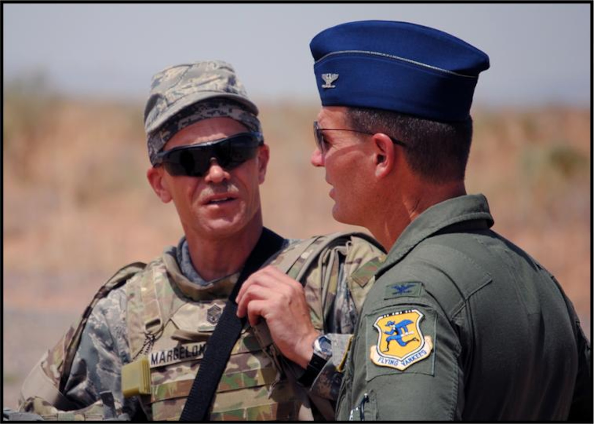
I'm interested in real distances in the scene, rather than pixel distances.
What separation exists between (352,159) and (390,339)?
100cm

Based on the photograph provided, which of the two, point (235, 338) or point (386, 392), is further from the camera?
point (235, 338)

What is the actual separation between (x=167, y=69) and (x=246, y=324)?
1326 mm

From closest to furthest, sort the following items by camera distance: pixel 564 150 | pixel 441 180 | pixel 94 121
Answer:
pixel 441 180
pixel 564 150
pixel 94 121

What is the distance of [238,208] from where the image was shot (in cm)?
758

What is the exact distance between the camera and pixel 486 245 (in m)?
4.91

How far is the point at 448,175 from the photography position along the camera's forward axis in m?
5.14

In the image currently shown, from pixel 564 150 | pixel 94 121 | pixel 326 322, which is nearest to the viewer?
pixel 326 322

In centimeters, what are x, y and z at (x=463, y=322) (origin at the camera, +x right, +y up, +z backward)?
(39, -26, -446)

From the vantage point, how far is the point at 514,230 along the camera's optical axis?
34.2 meters

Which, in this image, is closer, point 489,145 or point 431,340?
point 431,340

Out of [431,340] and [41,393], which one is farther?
[41,393]

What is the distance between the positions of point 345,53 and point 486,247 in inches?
36.1

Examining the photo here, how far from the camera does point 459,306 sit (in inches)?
177

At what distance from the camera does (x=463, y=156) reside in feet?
17.1

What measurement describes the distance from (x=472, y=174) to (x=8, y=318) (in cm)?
1915

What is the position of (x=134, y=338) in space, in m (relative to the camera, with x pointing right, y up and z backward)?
(-0.63, -0.49, -7.35)

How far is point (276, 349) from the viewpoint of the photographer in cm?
693

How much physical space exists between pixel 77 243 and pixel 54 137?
15.9m

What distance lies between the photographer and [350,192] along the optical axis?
532 centimetres

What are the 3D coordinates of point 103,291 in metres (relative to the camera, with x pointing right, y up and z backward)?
(-0.78, -0.32, -7.67)

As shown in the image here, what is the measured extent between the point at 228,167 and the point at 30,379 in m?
1.15

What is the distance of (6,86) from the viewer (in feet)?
181
